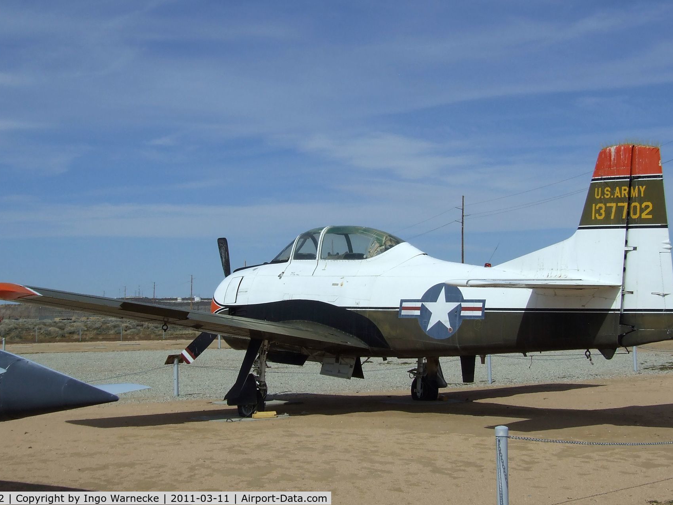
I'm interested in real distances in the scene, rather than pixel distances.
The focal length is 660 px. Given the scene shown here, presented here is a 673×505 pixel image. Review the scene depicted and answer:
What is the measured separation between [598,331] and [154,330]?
52974mm

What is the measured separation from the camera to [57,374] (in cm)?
544

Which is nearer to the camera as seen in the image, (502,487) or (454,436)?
(502,487)

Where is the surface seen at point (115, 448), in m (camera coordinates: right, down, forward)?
(-2.82, 2.50, 8.48)

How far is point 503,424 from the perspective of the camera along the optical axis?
1007cm

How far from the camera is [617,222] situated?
9.26 m

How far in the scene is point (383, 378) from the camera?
746 inches

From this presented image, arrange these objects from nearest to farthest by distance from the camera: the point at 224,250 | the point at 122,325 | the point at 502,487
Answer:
1. the point at 502,487
2. the point at 224,250
3. the point at 122,325

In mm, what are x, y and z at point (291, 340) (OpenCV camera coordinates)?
(-750, 1482, 11178)

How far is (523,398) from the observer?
13603 mm

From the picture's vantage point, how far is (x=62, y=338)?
47.7m

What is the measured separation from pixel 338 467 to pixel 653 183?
18.9 ft

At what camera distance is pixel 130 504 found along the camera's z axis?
223 inches

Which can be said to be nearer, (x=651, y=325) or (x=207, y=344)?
(x=651, y=325)

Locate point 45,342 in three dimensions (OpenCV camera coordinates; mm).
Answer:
(-19002, 5901, 43461)

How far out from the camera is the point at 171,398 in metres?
14.5

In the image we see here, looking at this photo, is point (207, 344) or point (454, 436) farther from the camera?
point (207, 344)

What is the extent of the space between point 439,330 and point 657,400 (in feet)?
17.7

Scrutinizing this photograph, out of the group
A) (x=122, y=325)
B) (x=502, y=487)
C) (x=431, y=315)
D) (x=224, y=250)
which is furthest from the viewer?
(x=122, y=325)

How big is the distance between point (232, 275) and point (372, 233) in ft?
10.9

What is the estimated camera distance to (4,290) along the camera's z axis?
7753 millimetres

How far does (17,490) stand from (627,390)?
1240 cm

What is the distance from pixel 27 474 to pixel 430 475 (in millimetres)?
4223
